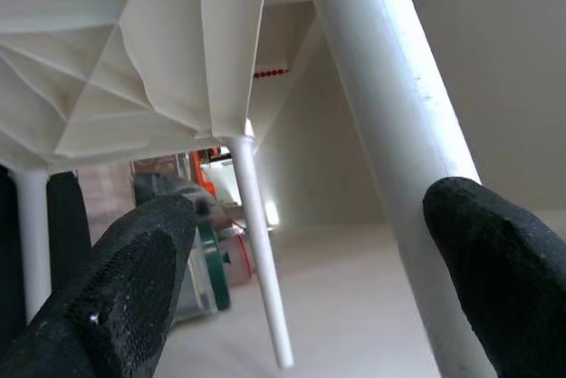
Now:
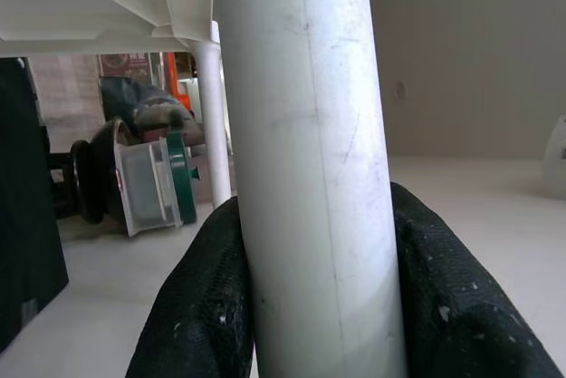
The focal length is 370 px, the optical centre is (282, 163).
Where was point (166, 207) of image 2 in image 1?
[201, 294]
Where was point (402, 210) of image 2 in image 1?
on the gripper
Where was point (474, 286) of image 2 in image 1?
on the gripper
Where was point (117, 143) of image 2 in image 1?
hidden
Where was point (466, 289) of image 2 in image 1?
on the gripper
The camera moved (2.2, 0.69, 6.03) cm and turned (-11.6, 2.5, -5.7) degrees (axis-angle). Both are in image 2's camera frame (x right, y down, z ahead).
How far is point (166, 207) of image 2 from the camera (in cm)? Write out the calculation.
Same point in image 1: (201, 294)
Lens distortion: small
Corrected for the turn = (201, 294) rotated by (11.6, -2.5, 5.7) degrees = (180, 206)
Disparity in x = 180 - 166 = 14 px
Pixels from centre = 180 - 282 = -102 px
Depth = (focal length * move right - pixels from centre * move ahead) / disparity = (370 * 2.2 - (-102) * 6.03) / 14 = (814 - (-615.06)) / 14 = 1429.06 / 14 = 102.1 cm
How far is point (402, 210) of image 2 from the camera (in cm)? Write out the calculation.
Same point in image 1: it moves with the camera, so can't triangulate
Depth ~ 7.0 cm
